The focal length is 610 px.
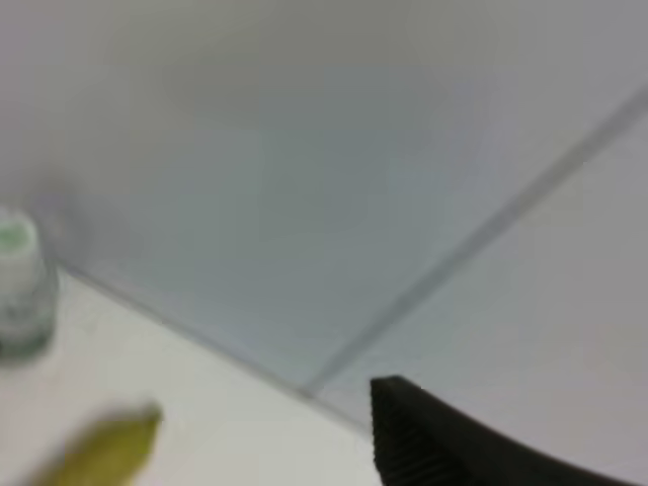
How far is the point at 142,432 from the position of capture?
0.444 metres

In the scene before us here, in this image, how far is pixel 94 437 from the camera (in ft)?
1.432
